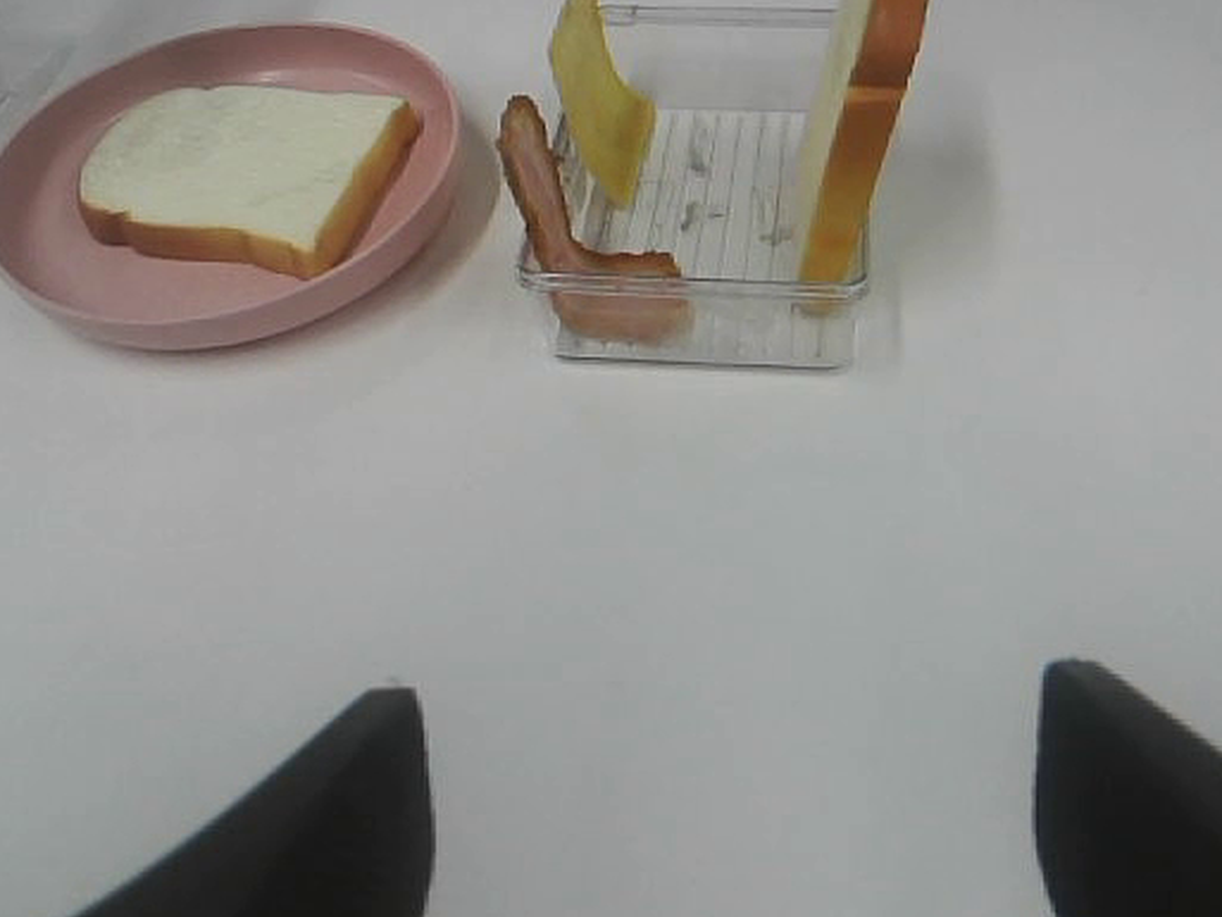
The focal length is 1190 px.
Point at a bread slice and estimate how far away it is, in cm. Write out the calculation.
Pixel: (263, 175)
Endpoints: (83, 167), (384, 189)
Apparent size = sqrt((384 - 83)**2 + (189 - 167)**2) = 302 px
Physical size ~ 13.0 cm
Depth = focal length * physical size / apparent size = 1190 * 13.0 / 302 = 51.2 cm
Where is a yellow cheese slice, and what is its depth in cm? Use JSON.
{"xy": [611, 120], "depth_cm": 54.2}
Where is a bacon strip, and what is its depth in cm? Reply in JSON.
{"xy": [644, 317], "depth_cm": 46.1}
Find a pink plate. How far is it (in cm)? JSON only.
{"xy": [113, 294], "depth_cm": 50.3}
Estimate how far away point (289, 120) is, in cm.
54.3
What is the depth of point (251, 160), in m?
0.524
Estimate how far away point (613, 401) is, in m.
0.466
